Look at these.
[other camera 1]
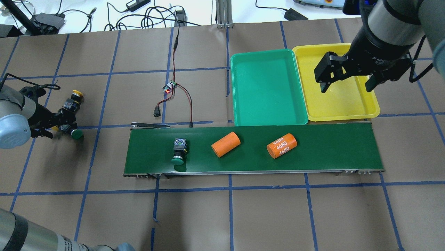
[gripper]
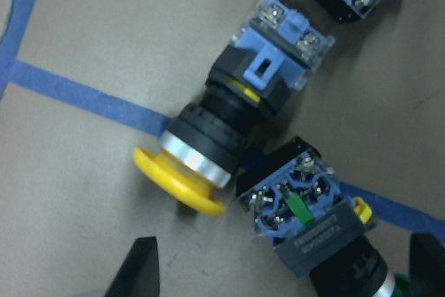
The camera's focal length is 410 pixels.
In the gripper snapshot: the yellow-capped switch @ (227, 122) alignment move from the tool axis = 19 mm to the left / 51 mm up.
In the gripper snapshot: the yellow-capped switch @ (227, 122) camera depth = 139 mm.
